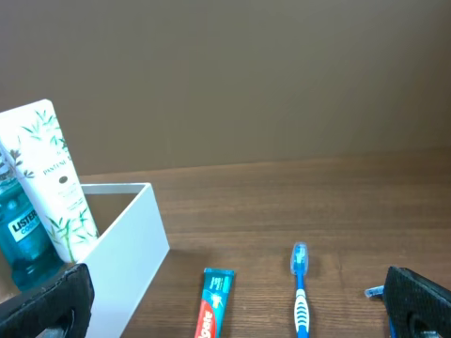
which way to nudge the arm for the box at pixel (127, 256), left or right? left
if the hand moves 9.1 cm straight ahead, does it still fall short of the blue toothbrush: yes
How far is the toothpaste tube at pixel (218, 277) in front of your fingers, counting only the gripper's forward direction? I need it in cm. 18.3
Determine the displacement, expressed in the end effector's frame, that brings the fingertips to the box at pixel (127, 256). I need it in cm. left by 12.2, down by 13.9, forward by 17.1
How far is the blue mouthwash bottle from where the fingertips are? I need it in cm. 33.7
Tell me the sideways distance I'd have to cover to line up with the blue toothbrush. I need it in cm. right by 6.0
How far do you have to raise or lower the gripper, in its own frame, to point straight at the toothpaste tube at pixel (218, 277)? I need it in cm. down by 17.8
